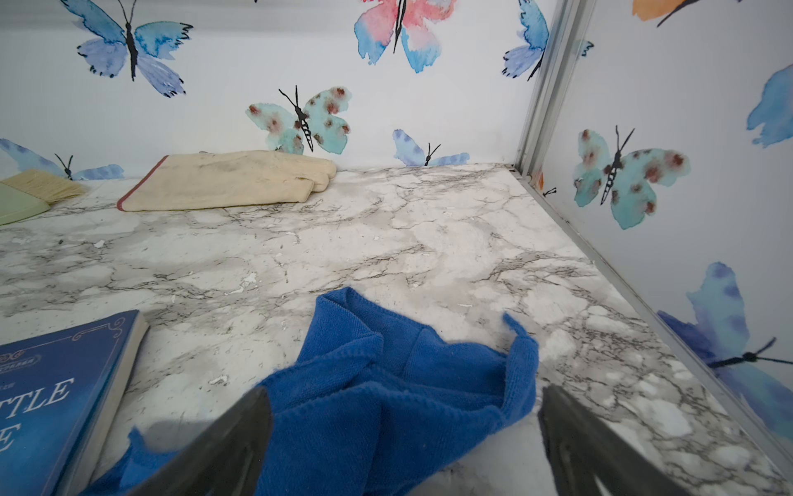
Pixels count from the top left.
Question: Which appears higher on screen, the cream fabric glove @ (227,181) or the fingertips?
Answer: In the camera image, the cream fabric glove @ (227,181) appears higher than the fingertips.

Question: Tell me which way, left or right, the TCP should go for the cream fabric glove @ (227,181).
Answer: Should be left.

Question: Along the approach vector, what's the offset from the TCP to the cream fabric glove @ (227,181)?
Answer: About 29.4 centimeters.

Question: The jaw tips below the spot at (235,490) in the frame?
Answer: No.

